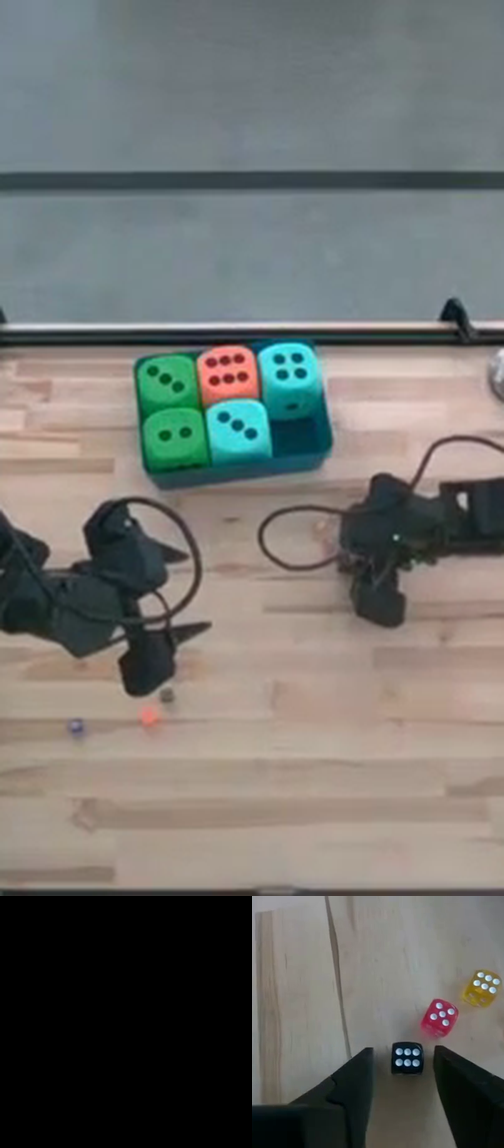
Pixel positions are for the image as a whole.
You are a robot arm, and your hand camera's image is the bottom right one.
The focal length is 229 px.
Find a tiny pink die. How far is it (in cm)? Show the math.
Pixel: (440, 1018)
Edges: (426, 1012), (453, 1026)
Size in the image = √((453 - 426)² + (1026 - 1012)²) = 30 px
Physical size ≈ 1.4 cm
Depth = focal length × physical size / size in the image = 229 × 1.4 / 30 = 10.7 cm
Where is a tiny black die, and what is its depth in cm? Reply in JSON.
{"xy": [407, 1057], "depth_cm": 9.9}
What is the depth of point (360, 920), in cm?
13.3
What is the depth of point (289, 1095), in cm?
10.8
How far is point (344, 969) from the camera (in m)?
0.125
